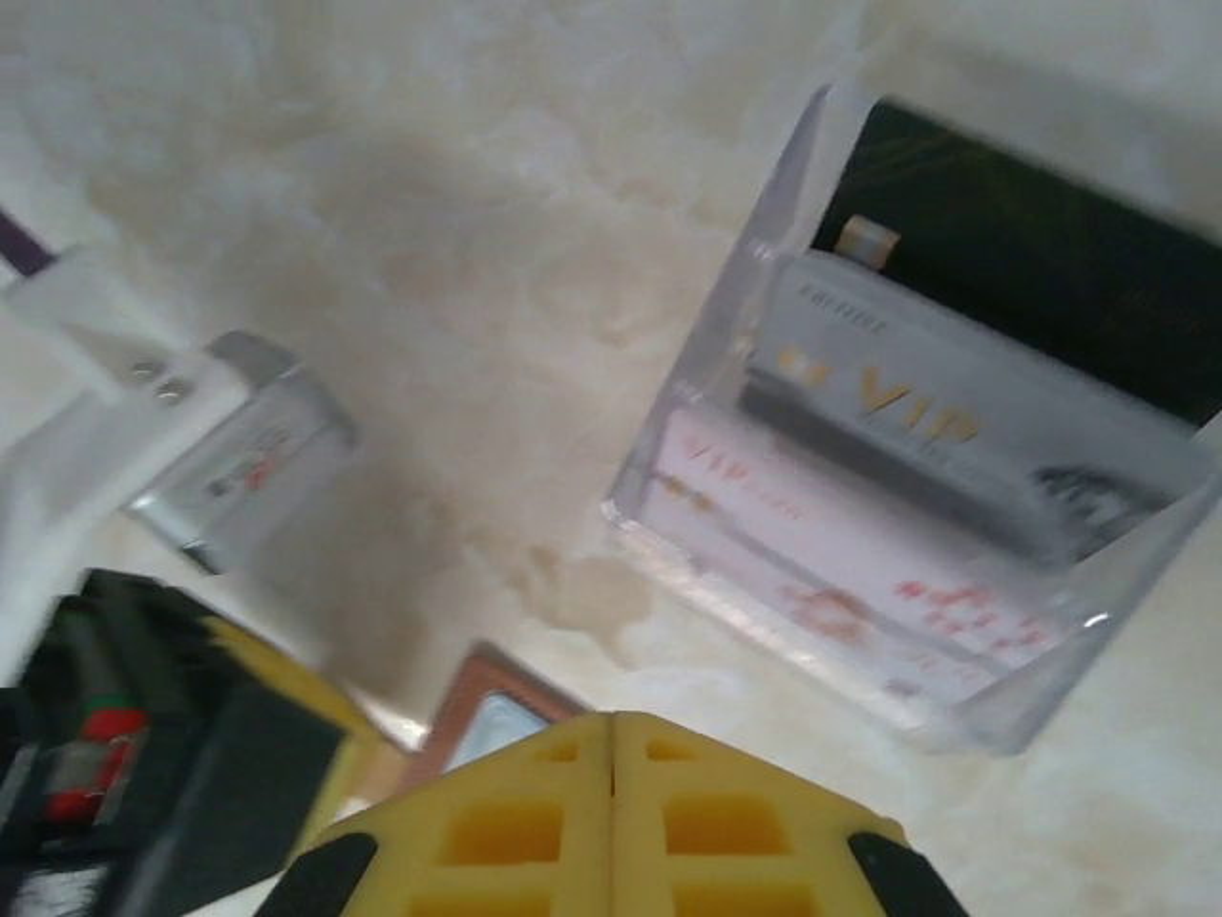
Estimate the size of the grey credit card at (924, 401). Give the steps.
Real span ≈ 8.5 cm
Edge pixels: (763, 324), (1155, 513)
Span in pixels = sqrt((1155 - 763)^2 + (513 - 324)^2) = 435 px
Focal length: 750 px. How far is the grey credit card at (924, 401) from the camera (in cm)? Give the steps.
Depth = focal length * real span / span in pixels = 750 * 8.5 / 435 = 14.7 cm
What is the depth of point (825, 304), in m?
0.152
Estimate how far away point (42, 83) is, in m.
0.280
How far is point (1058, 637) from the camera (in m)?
0.153
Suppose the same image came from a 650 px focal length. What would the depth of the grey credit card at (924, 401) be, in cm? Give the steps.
Depth = focal length * real span / span in pixels = 650 * 8.5 / 435 = 12.7 cm
